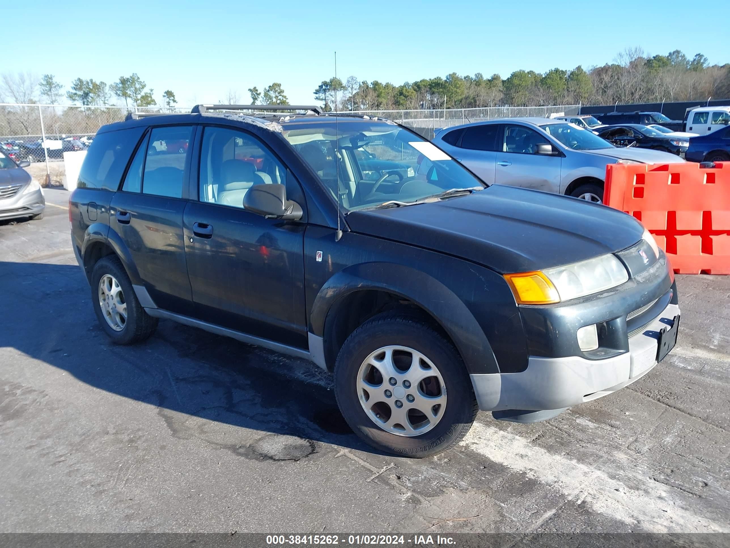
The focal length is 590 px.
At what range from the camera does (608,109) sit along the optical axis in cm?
4062

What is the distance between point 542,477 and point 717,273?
4.56 meters

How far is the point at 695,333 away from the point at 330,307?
3339 mm

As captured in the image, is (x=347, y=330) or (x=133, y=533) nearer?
(x=133, y=533)

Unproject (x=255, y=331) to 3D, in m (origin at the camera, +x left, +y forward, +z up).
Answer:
(0.73, 3.90, -0.38)

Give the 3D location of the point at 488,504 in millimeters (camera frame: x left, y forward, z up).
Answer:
(-598, 2844, -1114)

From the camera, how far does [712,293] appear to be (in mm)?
5859

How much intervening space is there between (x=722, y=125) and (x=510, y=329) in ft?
82.3

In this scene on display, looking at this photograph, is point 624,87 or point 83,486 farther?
point 624,87

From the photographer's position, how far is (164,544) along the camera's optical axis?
266 centimetres

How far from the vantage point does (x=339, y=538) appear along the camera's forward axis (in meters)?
2.65

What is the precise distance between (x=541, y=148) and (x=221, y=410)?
259 inches

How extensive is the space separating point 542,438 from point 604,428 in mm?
394

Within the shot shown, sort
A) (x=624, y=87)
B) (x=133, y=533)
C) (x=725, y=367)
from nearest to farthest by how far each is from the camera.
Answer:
(x=133, y=533) < (x=725, y=367) < (x=624, y=87)

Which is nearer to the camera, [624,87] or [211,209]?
[211,209]

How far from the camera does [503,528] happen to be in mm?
2666

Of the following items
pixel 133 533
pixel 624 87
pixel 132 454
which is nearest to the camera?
pixel 133 533

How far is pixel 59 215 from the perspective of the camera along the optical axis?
482 inches

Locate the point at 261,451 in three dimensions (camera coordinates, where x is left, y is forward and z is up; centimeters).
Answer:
(60, 339, -102)

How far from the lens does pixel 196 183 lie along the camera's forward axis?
13.5ft

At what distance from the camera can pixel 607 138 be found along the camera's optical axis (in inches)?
744

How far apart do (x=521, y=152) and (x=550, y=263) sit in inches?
267

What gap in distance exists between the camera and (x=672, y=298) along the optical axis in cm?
345
